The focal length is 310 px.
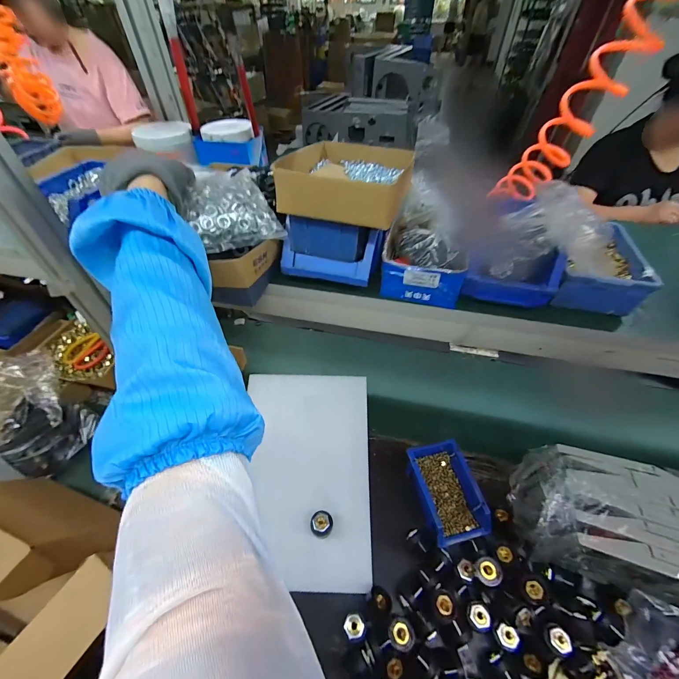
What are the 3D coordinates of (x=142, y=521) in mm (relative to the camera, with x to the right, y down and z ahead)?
(-109, 101, 172)

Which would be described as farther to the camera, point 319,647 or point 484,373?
point 484,373

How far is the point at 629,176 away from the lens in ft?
3.414

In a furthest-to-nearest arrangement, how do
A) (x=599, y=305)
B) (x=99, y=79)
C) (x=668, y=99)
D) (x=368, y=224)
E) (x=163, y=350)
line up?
(x=99, y=79), (x=668, y=99), (x=599, y=305), (x=368, y=224), (x=163, y=350)

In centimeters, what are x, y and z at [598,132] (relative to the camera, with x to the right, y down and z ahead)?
(96.0, -76.6, 114.5)

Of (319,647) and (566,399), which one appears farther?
(566,399)

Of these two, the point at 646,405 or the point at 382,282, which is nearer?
the point at 382,282

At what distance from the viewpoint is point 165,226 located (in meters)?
0.254

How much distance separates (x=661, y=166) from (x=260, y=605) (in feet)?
5.175

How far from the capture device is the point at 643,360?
1.257 ft

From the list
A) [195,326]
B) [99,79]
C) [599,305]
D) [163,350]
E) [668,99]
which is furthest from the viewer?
[99,79]

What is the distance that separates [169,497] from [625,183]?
153.0cm

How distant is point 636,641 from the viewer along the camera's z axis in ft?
1.482

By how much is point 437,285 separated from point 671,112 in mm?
1216

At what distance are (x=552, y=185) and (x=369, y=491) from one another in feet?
1.864

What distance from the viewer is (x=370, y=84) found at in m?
1.730

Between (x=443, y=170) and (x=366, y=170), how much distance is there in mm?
1748

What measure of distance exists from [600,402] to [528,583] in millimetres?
880

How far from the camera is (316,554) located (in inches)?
21.58

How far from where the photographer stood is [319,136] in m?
2.027

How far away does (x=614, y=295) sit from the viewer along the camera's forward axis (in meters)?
0.356

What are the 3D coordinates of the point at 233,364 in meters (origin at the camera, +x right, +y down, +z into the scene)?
(-0.089, 0.021, 0.257)

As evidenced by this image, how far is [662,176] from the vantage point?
1.045 m
